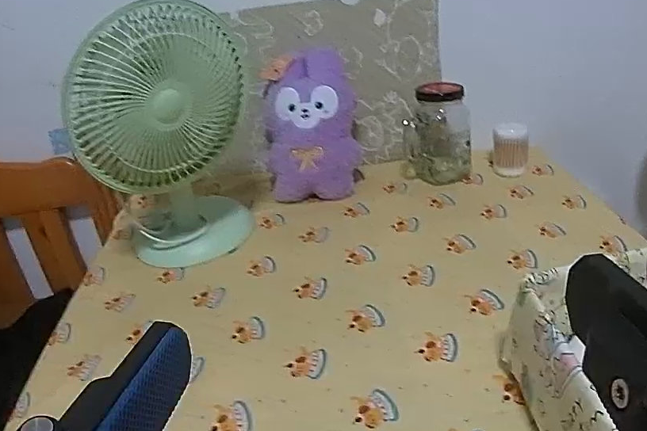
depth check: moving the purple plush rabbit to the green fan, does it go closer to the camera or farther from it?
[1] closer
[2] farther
[1]

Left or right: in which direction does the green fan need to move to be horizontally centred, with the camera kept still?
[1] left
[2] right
[2]

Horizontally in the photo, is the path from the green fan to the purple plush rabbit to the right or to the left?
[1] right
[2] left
[1]

